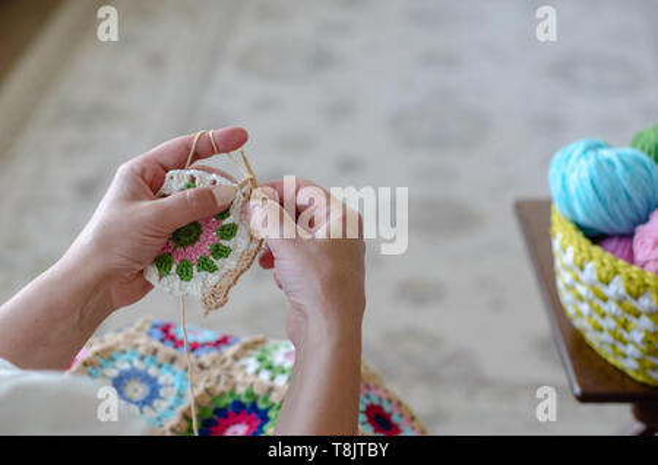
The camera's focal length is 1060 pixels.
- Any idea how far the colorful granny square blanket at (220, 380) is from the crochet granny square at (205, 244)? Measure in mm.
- about 114 mm
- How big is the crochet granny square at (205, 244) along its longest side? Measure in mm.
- about 107 mm
